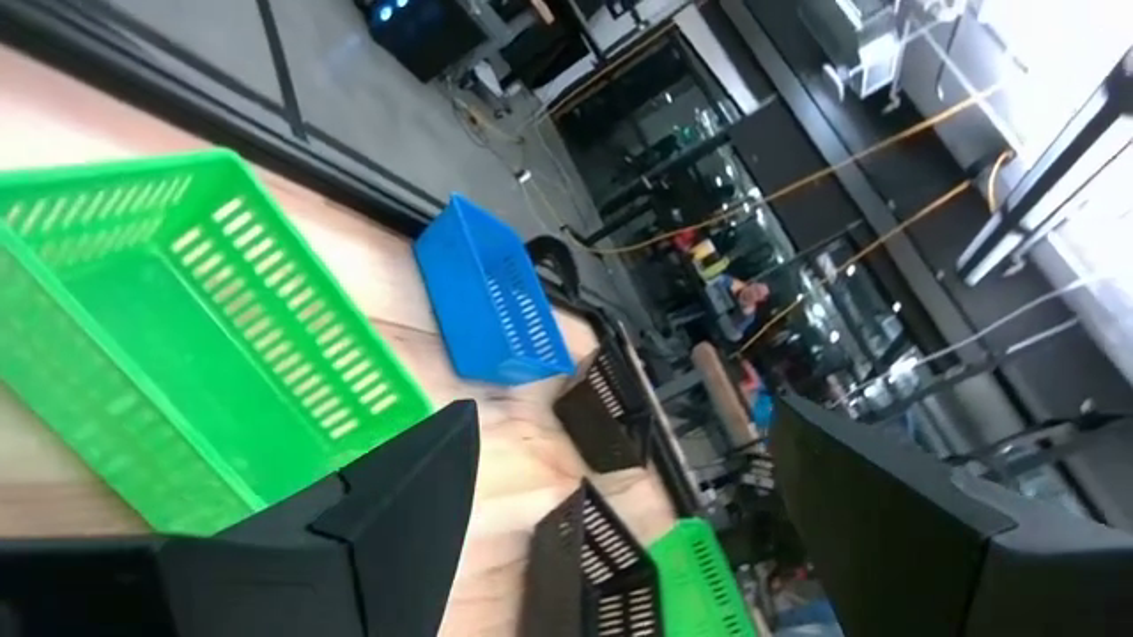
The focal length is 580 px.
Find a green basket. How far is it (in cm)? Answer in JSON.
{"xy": [195, 356], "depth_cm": 25.0}
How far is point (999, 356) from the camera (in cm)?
420.6
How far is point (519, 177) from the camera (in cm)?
451.8
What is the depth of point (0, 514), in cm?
16.8
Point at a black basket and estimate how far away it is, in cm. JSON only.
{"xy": [620, 604], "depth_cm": 44.0}
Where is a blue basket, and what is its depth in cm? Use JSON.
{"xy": [501, 335], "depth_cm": 42.0}
